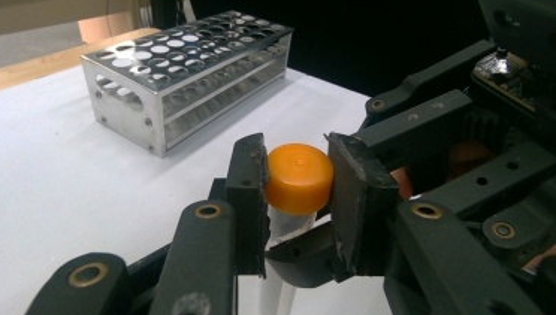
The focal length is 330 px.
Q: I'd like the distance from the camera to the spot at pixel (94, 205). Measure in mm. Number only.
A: 259
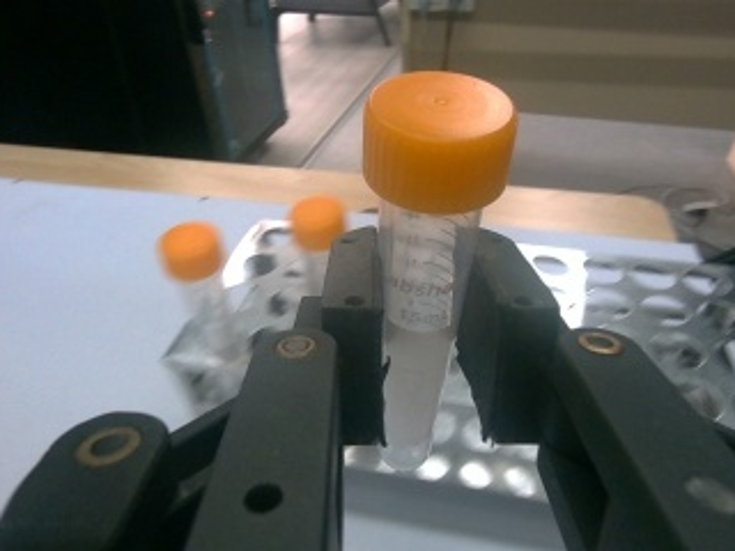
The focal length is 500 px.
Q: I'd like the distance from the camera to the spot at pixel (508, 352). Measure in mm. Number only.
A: 77
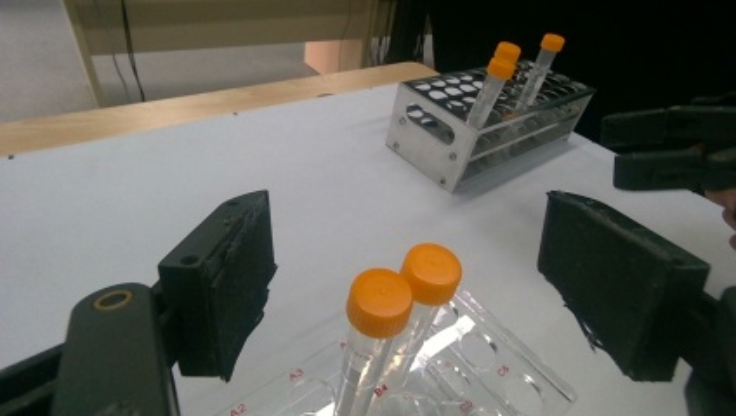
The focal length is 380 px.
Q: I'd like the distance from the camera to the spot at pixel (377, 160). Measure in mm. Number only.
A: 402
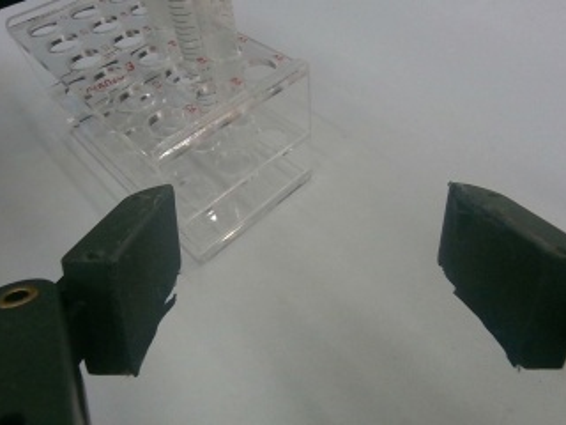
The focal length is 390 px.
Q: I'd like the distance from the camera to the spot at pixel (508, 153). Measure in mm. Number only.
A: 224
